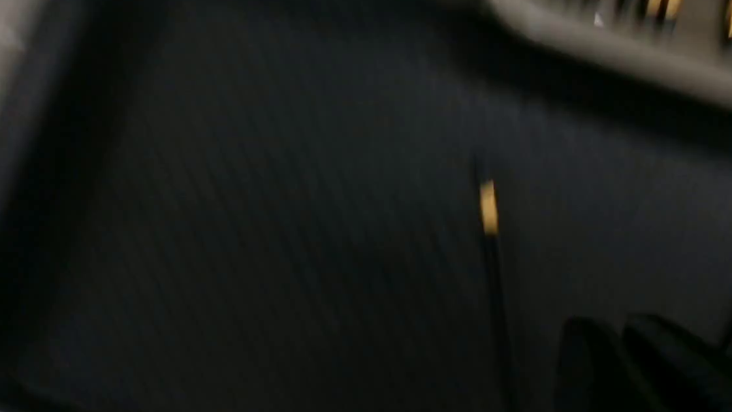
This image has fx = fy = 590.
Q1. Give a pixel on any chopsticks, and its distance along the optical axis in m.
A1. (488,214), 0.28 m

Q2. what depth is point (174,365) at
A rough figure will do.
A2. About 0.31 m

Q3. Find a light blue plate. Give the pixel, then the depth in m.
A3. No light blue plate in view

